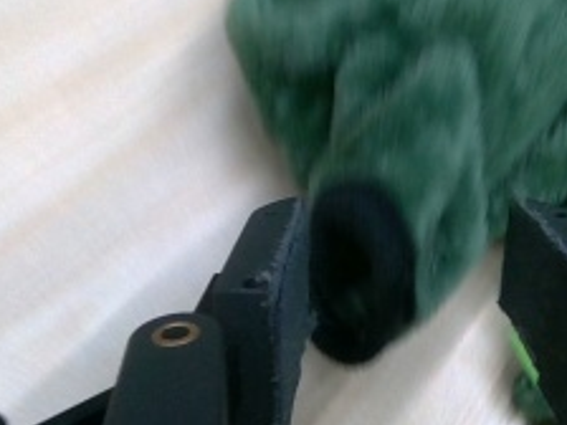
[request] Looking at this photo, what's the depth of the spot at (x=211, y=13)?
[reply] The spot at (x=211, y=13) sits about 20.5 cm away.
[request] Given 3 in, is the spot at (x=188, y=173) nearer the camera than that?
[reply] no
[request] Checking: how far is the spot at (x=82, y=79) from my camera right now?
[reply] The camera is 18.7 cm from the spot at (x=82, y=79).
